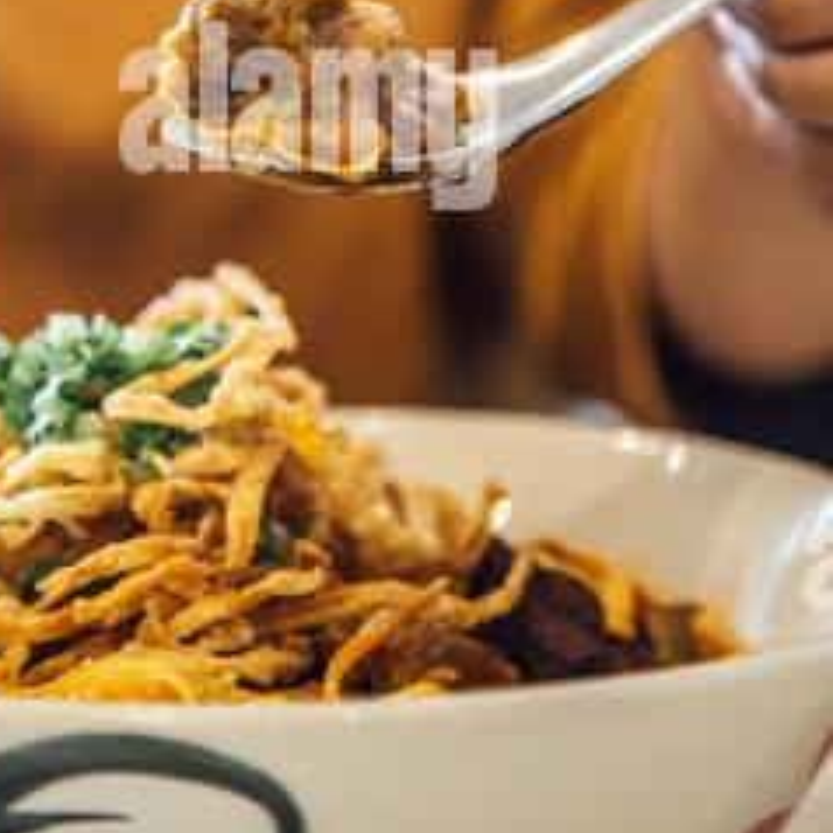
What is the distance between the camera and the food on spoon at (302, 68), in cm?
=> Roughly 57.0 centimetres
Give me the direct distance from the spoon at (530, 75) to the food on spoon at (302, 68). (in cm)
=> Roughly 5.9 centimetres
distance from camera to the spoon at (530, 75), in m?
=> Roughly 0.610 metres
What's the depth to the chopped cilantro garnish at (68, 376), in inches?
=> Roughly 24.3 inches
